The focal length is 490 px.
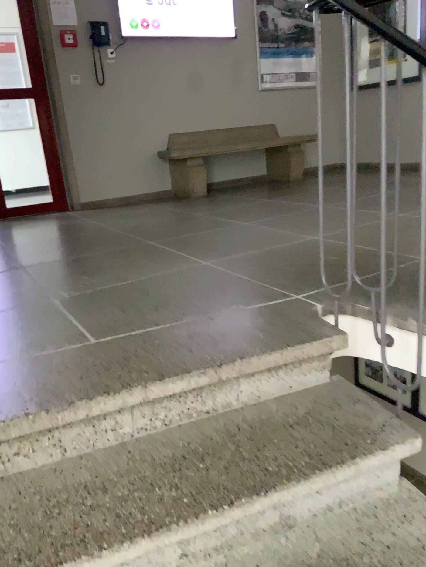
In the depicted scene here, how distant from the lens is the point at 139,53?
180 inches

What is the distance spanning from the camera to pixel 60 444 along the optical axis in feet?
4.04

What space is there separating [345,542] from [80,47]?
4.42m

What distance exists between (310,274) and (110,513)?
4.24 feet

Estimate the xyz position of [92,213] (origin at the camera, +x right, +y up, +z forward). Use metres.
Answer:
(-1.11, 0.65, 4.46)

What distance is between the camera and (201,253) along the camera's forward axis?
8.26ft

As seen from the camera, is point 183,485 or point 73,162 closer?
point 183,485

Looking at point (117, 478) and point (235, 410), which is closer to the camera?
point (117, 478)

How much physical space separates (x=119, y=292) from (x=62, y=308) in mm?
240

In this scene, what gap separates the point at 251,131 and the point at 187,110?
26.9 inches

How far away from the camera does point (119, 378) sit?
1.29 meters

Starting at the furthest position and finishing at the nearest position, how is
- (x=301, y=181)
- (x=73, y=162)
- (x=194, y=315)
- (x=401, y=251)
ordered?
(x=301, y=181) → (x=73, y=162) → (x=194, y=315) → (x=401, y=251)

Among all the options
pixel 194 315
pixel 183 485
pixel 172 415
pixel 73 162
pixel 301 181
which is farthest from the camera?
pixel 301 181

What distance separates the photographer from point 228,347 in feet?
4.66

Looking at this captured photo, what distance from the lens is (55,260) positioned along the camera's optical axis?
105 inches

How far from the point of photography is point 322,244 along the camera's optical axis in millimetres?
2375

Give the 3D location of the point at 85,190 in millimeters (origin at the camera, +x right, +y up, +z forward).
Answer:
(-1209, 884, 4593)

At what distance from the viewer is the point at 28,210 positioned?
443cm

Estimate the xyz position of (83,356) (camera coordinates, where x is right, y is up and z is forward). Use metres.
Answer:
(-0.39, -0.22, 1.45)

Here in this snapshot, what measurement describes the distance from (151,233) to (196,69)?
250 centimetres

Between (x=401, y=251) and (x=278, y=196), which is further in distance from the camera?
(x=278, y=196)

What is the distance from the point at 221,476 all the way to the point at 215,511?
3.8 inches

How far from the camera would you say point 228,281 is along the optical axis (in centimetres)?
203
